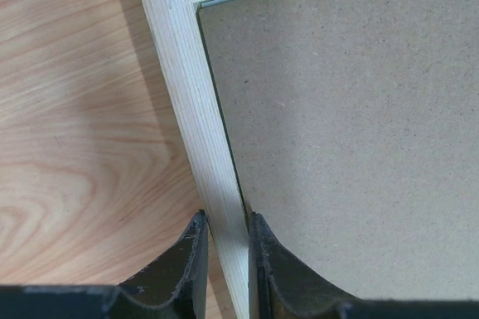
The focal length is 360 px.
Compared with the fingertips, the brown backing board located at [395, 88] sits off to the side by 6.8 cm right.
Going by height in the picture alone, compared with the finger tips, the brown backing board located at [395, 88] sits higher.
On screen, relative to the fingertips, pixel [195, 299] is lower.
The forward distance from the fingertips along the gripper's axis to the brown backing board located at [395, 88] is 4.0 cm.
